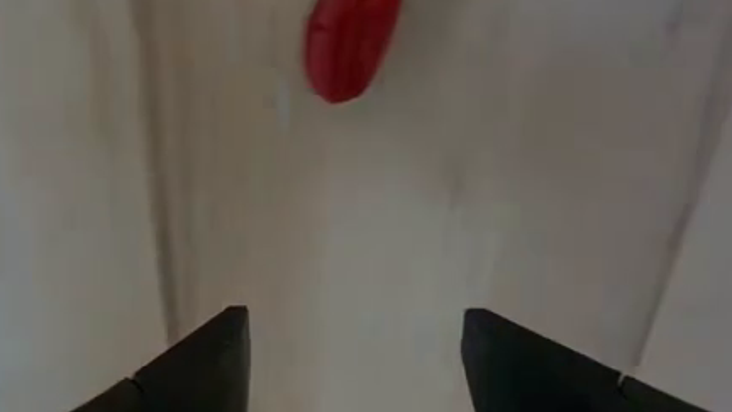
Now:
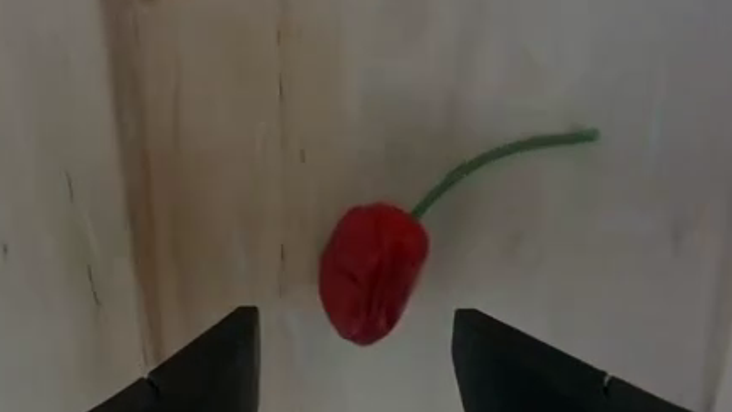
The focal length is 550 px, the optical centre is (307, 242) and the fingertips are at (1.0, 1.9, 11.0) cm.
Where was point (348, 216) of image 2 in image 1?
out of view
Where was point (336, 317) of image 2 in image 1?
[311, 76]
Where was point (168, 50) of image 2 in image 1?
out of view
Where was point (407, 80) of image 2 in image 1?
out of view
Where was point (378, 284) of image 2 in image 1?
[347, 30]
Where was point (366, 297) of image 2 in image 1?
[335, 41]
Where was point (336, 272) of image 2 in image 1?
[314, 31]
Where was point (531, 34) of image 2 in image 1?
out of view
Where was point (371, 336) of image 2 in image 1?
[341, 94]
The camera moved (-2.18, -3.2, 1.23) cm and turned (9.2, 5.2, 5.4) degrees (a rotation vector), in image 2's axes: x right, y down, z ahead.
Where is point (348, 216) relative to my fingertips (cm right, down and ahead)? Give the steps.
Match in image 1: out of view, so can't triangulate
Estimated depth ≈ 11.8 cm
Right of the camera = (x − centre x) × depth ÷ focal length = (348 − 307) × 11.8 ÷ 550 = 0.9 cm
Down from the camera = (y − centre y) × depth ÷ focal length = (216 − 242) × 11.8 ÷ 550 = -0.6 cm
Offset = (right, down, depth) − fingertips = (0.9, -0.6, 11.8) − (1.0, 1.9, 11.0) = (-0.1, -2.5, 0.8) cm
Would the fingertips close on that exact spot? no
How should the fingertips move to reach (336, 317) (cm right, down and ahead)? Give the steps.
Match in image 1: (311, 76)
Lens distortion: small
With the camera's turn undone = (311, 76) rotated by (-9.2, -5.2, -5.4) degrees = (251, 171)
Parallax in y = 171 − 317 = -146 px
Pixels from centre = 171 − 242 = -71 px
Depth = (focal length × move down − pixels from centre × move ahead) ÷ parallax = (550 × (-3.2) − (-71) × 1.23) ÷ (-146) = (-1760 − (-87.33)) ÷ (-146) = -1672.67 ÷ (-146) = 11.5 cm
Right of the camera = (x − centre x) × depth ÷ focal length = (336 − 307) × 11.5 ÷ 550 = 0.6 cm
Down from the camera = (y − centre y) × depth ÷ focal length = (317 − 242) × 11.5 ÷ 550 = 1.6 cm
Offset = (right, down, depth) − fingertips = (0.6, 1.6, 11.5) − (1.0, 1.9, 11.0) = (-0.4, -0.3, 0.5) cm
Would the fingertips close on that exact spot? maybe
